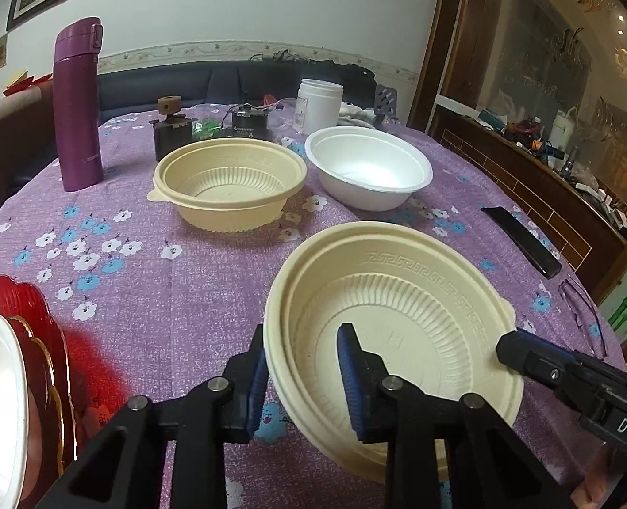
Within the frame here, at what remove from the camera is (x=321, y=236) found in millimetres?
145

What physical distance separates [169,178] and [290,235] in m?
0.13

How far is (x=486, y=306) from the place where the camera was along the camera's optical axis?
144mm

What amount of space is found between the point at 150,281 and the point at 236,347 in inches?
3.45

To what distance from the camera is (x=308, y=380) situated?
131 millimetres

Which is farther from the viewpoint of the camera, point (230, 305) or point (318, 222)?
point (318, 222)

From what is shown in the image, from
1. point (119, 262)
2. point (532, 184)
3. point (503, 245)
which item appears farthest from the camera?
point (532, 184)

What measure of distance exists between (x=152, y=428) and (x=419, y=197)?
0.39 m

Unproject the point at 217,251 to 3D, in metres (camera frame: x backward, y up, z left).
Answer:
(-0.217, 0.003, 0.079)

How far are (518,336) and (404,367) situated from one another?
72mm

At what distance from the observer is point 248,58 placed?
4.274 ft

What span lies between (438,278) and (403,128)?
2.164 ft

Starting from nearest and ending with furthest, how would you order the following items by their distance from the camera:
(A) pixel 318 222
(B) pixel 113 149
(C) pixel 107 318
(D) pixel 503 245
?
(C) pixel 107 318 → (A) pixel 318 222 → (D) pixel 503 245 → (B) pixel 113 149

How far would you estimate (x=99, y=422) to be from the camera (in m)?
0.09

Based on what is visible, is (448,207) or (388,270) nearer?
(388,270)

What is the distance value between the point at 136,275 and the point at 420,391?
203 millimetres

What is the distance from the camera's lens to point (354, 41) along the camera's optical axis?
134.6 cm

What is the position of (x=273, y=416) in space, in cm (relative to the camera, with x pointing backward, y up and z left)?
(-12.8, -8.8, 2.1)

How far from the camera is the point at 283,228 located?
0.25 m

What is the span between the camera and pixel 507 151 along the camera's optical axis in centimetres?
85.9

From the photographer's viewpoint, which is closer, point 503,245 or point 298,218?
point 298,218

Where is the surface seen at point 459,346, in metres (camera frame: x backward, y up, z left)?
(-0.151, -0.059, -0.095)

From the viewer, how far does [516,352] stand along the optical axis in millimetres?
108
